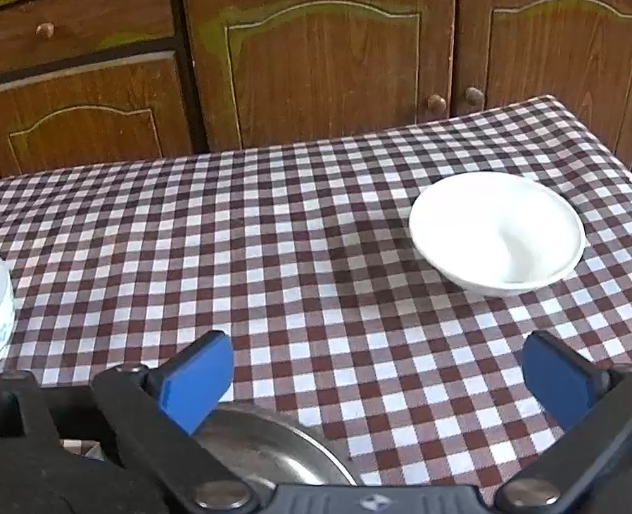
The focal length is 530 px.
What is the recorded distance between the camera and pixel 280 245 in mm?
494

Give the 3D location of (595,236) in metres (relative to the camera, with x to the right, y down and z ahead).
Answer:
(0.270, -0.017, 0.454)

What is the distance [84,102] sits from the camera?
722mm

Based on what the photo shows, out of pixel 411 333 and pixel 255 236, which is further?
pixel 255 236

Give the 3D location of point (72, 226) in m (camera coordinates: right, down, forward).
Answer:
(-0.274, -0.030, 0.539)

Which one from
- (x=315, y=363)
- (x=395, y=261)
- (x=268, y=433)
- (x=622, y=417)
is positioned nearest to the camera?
(x=622, y=417)

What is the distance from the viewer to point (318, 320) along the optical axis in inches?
16.74

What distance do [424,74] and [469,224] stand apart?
0.33m

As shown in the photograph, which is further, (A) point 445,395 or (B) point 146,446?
(A) point 445,395

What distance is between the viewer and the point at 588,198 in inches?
19.41

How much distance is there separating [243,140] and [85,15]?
12.09 inches

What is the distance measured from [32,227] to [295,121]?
40.1cm

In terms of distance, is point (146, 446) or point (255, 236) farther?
point (255, 236)

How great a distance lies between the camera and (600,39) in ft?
2.19

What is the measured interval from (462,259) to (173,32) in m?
0.51

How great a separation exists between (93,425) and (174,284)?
1.255 feet

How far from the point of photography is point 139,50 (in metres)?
0.68

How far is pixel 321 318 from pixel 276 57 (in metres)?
0.42

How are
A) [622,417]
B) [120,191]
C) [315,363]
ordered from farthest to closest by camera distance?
[120,191] > [315,363] > [622,417]

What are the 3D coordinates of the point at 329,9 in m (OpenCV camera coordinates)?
(0.011, -0.330, 0.645)

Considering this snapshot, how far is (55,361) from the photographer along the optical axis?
406 millimetres

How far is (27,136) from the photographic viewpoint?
745 millimetres

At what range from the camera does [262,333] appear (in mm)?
419
